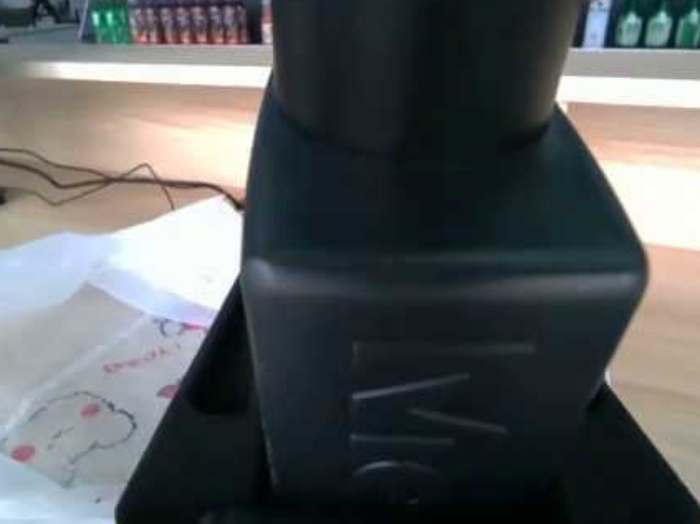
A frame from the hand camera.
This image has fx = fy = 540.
Operator: From the camera, how far is the spot at [657, 481]?
Robot: 7.2 cm.
Operator: From the camera, how far is the spot at [666, 86]?
Robot: 37.5 cm.
Operator: From the camera, how far is the spot at [409, 504]?
Robot: 7.3 cm.
Operator: From the camera, how far is the spot at [194, 27]?
Robot: 200.6 cm.
Operator: From the camera, how far is the spot at [197, 28]?
Robot: 201.0 cm.
